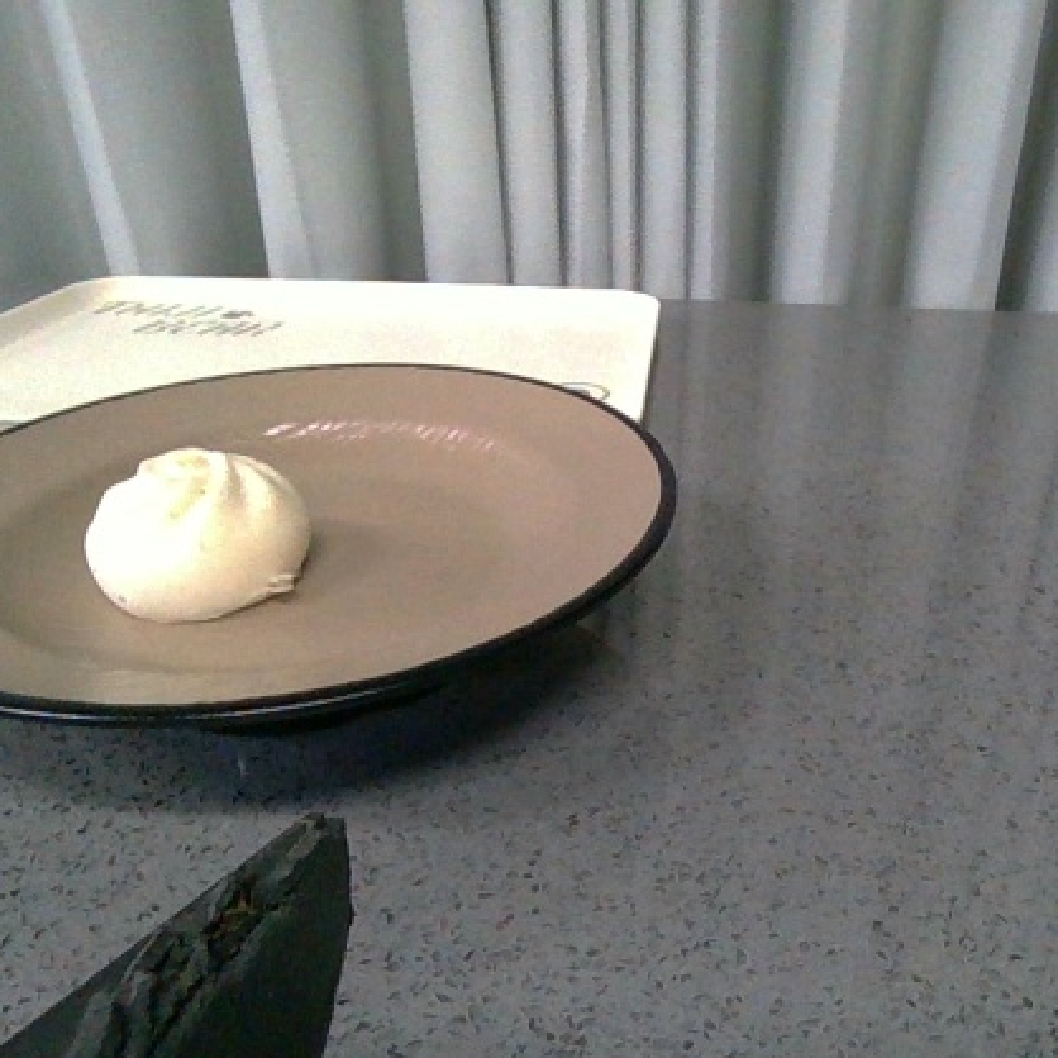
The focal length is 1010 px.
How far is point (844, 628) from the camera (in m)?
0.324
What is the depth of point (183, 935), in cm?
7.8
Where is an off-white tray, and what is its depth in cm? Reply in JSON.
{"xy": [145, 340], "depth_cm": 59.7}
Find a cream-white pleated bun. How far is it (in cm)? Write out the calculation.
Location: (196, 535)
Opposite edges: (197, 449), (197, 621)
Span in the image = 621 − 449 = 172 px
Actual span ≈ 4.8 cm
Distance = focal length × actual span / span in the image = 1010 × 4.8 / 172 = 28.2 cm
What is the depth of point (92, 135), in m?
0.647
